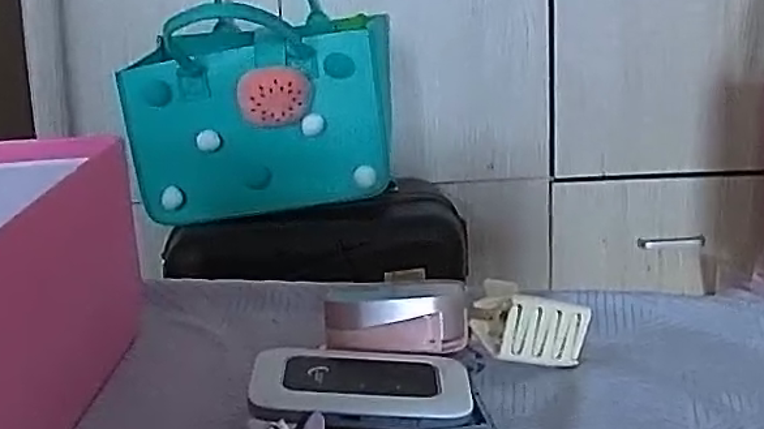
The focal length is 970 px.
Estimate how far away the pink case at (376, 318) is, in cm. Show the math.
True size ≈ 7.0 cm
Edges: (323, 318), (467, 318)
Size in the image = 467 - 323 = 144 px
Distance from the camera = focal length × true size / size in the image = 970 × 7.0 / 144 = 47.2 cm
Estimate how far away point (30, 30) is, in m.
1.156
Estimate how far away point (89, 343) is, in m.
0.436
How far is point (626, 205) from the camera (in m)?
1.379
